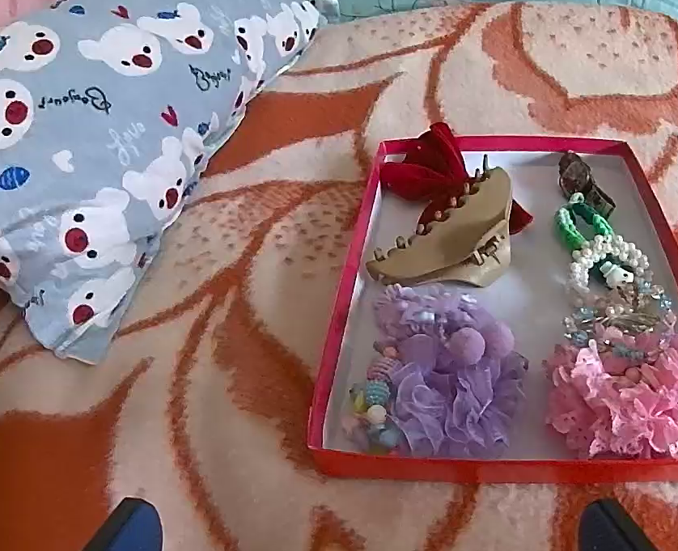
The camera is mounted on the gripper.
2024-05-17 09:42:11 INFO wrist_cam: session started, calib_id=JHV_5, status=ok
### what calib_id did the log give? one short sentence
The calib_id is JHV_5.

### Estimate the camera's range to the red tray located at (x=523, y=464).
19.2 cm.

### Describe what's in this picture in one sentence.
A shallow box with a red rim holds a tan claw clip, a dark red bow, purple and pink ruffled hair accessories and some beaded pieces, next to a pillow with a white bear print.

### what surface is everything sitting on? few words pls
a patterned orange and beige blanket

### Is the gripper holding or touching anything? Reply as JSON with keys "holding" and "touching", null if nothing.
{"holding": null, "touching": null}

